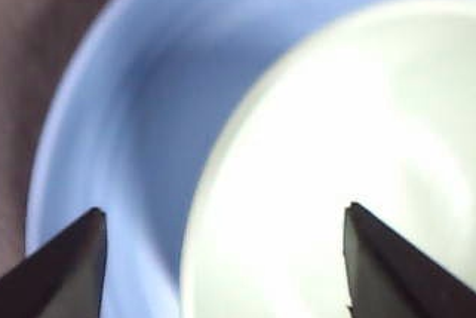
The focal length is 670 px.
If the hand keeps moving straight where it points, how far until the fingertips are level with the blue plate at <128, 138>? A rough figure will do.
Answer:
7 cm
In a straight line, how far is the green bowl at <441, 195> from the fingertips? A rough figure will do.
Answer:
12 cm
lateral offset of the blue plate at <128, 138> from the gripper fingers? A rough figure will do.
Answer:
left 3 cm
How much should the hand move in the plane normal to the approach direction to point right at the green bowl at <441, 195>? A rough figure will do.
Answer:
right 7 cm; down 5 cm
